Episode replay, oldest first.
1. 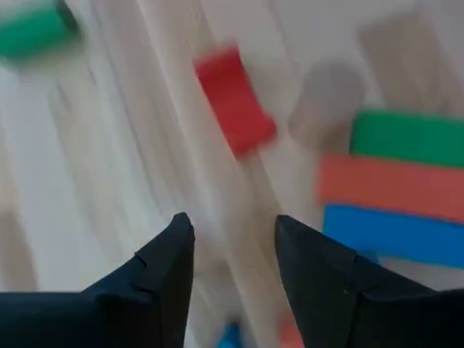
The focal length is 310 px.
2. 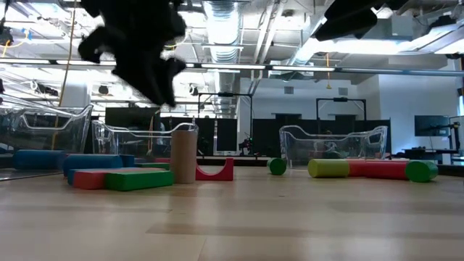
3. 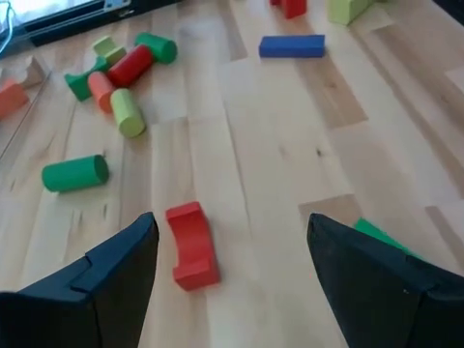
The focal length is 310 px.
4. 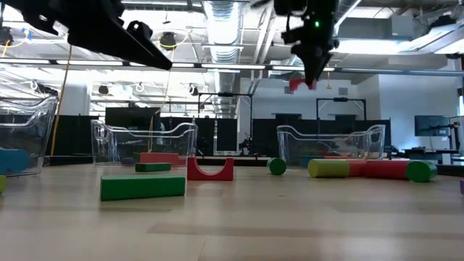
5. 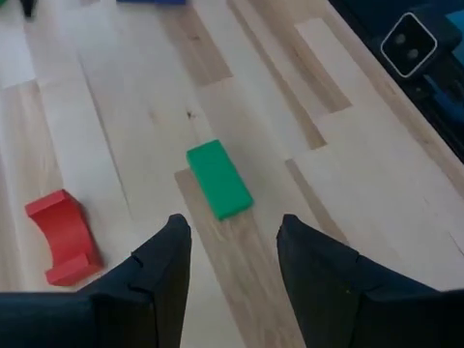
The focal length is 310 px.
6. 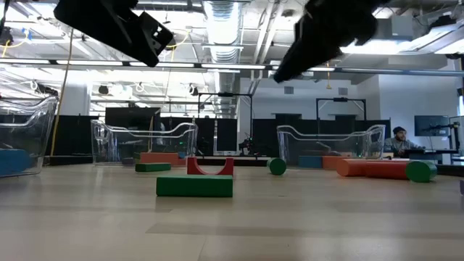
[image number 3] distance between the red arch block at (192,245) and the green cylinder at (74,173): 15 centimetres
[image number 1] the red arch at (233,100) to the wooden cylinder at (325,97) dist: 7 centimetres
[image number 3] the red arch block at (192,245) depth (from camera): 25 centimetres
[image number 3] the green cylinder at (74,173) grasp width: 3 centimetres
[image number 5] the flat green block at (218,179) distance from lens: 24 centimetres
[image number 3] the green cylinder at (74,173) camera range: 32 centimetres
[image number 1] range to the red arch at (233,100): 21 centimetres
